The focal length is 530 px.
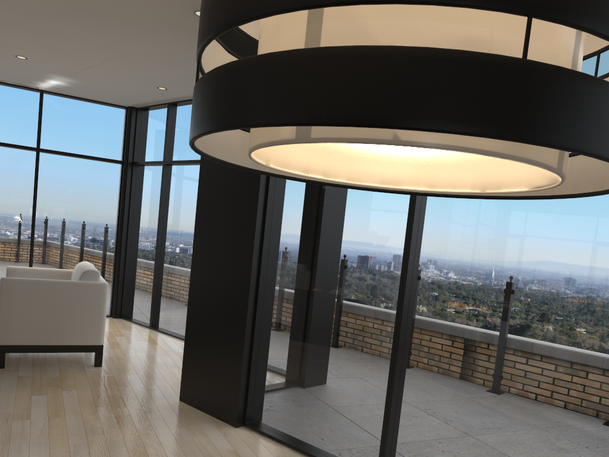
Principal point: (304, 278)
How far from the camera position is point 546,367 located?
91.8 inches

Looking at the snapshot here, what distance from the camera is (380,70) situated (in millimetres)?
421

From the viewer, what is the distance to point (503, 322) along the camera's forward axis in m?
2.46

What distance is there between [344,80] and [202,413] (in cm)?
357

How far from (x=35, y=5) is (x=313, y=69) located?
4.14m

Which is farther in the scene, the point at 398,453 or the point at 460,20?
the point at 398,453

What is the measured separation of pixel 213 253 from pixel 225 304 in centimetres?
38

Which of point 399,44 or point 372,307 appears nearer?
point 399,44

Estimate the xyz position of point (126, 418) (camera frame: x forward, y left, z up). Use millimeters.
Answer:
(3493, 1181, -930)

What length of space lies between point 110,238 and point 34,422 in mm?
3961

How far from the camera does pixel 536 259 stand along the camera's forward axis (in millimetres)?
2365

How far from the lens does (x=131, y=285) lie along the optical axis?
6857 millimetres

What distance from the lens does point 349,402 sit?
305 cm

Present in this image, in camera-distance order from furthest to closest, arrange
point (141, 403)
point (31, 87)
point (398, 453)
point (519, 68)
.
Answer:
point (31, 87)
point (141, 403)
point (398, 453)
point (519, 68)

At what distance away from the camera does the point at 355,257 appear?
9.94ft

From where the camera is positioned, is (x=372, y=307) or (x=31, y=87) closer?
(x=372, y=307)

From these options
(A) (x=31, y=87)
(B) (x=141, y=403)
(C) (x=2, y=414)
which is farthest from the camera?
(A) (x=31, y=87)

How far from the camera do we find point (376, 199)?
294cm

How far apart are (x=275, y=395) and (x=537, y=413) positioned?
1666 millimetres

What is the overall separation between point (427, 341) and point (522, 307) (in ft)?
1.70

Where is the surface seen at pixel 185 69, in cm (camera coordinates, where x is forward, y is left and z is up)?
(485, 110, 193)

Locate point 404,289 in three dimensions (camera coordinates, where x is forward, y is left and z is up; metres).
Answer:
(2.75, -0.53, -0.06)

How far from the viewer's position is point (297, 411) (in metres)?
3.32
